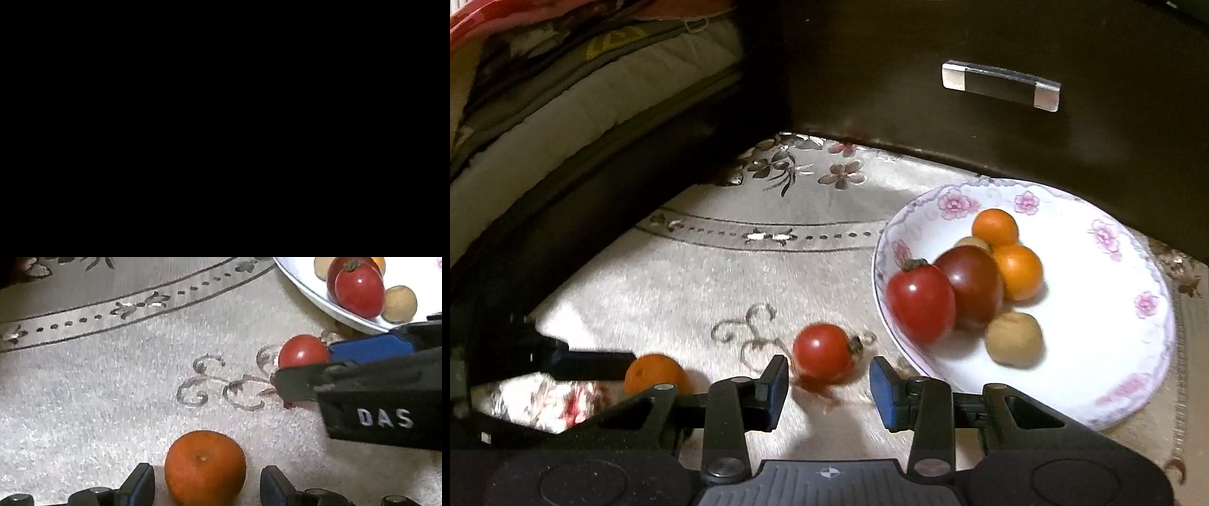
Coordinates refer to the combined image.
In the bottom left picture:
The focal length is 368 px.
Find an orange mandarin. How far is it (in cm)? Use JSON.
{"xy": [205, 469], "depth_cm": 14.2}
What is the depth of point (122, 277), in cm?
26.5
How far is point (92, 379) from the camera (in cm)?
20.2
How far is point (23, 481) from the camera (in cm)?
15.8
